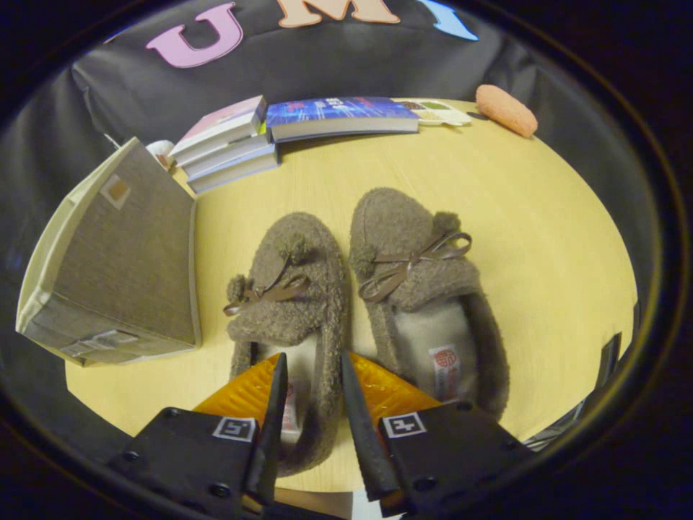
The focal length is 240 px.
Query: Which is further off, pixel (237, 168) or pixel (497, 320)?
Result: pixel (237, 168)
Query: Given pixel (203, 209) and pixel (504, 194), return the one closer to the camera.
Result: pixel (504, 194)
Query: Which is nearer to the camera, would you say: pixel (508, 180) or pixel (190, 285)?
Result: pixel (190, 285)
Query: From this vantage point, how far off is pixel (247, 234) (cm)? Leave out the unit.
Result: 27.7
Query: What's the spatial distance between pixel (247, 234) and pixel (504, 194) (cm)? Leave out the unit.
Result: 35.6
